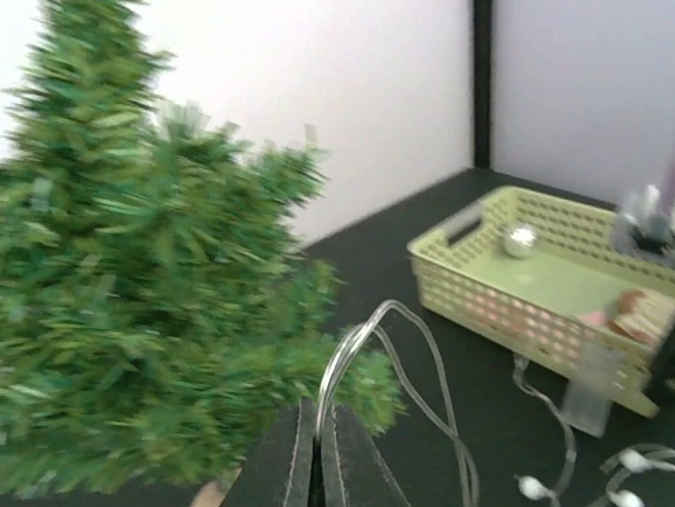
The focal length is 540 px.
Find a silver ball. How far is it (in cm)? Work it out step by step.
Position in the image: (521, 237)
Edge pixels: (515, 257), (524, 223)
Span in the image = √((524 - 515)² + (257 - 223)²) = 35 px
True span ≈ 4.6 cm
Depth = focal length · true span / span in the image = 540 · 4.6 / 35 = 71.0 cm
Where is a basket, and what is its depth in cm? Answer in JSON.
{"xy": [526, 305], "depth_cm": 52.3}
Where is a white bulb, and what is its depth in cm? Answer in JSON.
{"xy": [627, 502], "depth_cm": 40.7}
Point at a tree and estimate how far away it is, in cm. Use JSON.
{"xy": [131, 310], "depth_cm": 25.0}
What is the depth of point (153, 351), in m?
0.209
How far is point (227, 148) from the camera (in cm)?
28.2
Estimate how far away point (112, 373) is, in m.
0.249
